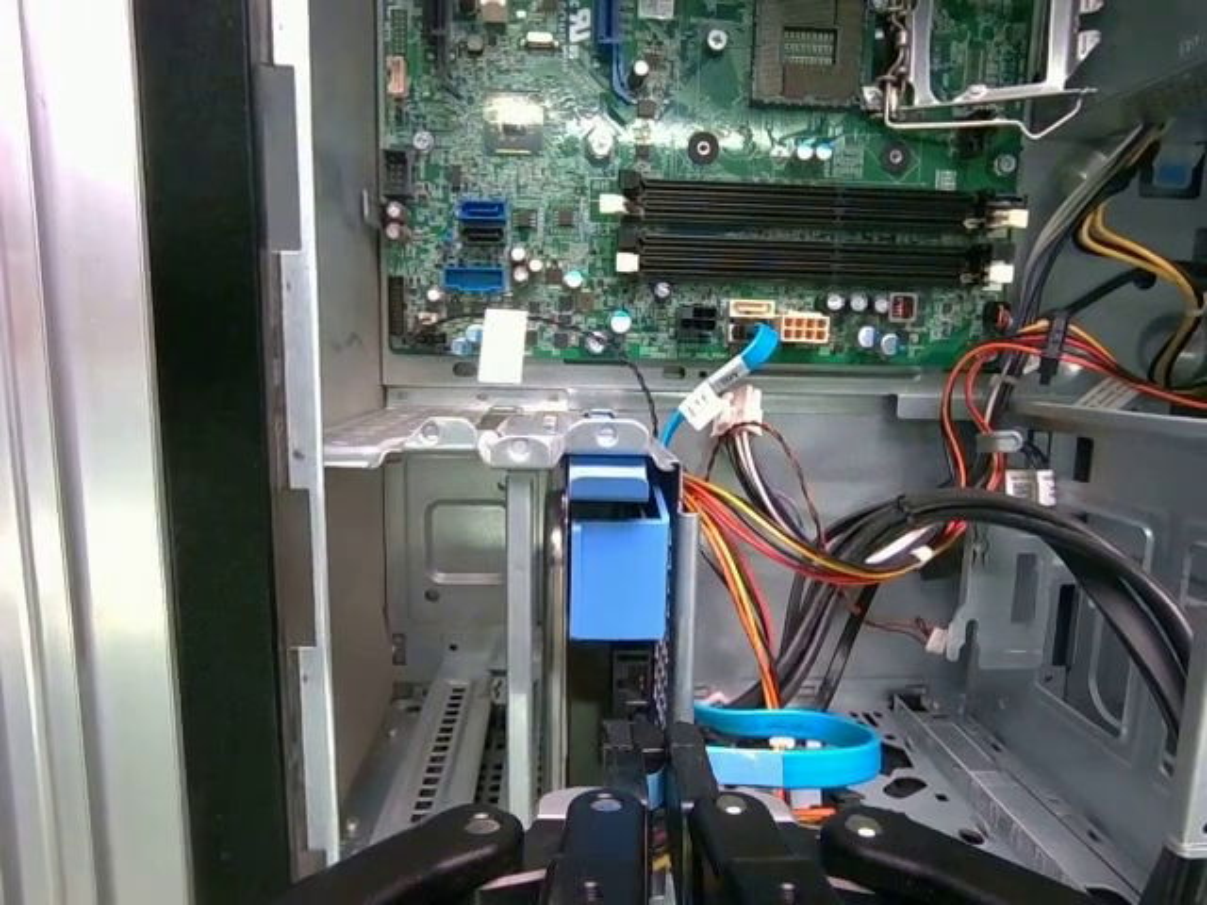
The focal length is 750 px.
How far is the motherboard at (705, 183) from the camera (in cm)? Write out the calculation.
Actual size ~ 24.3 cm
Endpoints: (381, 183), (1013, 183)
Size in pixels = 1013 - 381 = 632 px
Depth = focal length * actual size / size in pixels = 750 * 24.3 / 632 = 28.8 cm
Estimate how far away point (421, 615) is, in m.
0.316
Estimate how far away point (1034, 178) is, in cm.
30.0
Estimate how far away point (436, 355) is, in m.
0.292
